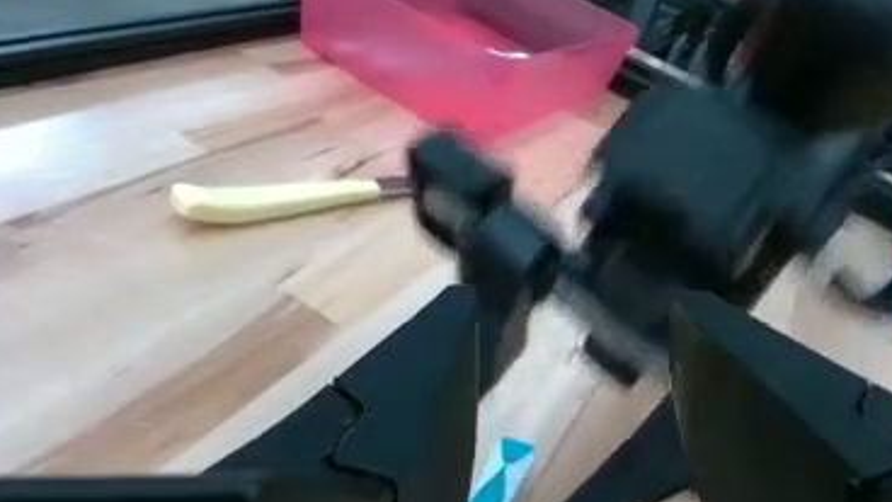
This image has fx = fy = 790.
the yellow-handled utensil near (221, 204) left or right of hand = Left.
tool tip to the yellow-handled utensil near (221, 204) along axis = 0.233 m.
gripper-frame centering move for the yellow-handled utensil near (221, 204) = Left 0.138 m, down 0.074 m.
